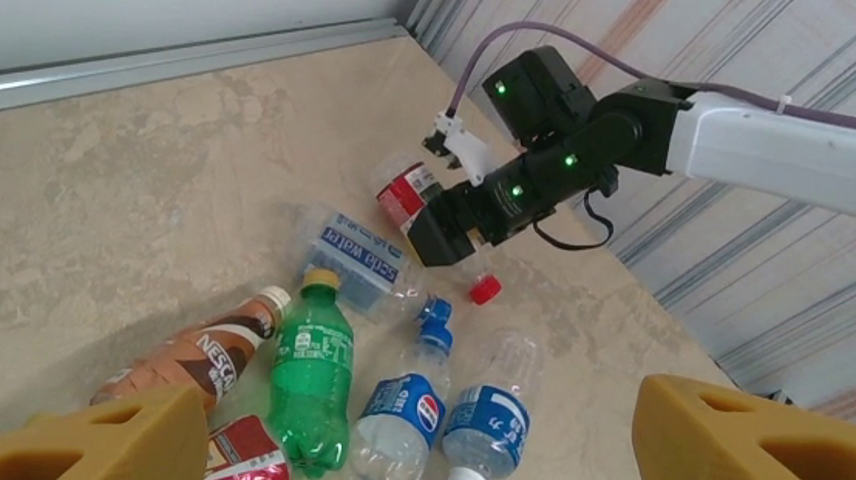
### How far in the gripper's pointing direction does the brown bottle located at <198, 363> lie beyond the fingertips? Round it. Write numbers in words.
Twenty-four centimetres

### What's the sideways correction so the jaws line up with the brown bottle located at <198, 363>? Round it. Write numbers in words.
Fourteen centimetres to the left

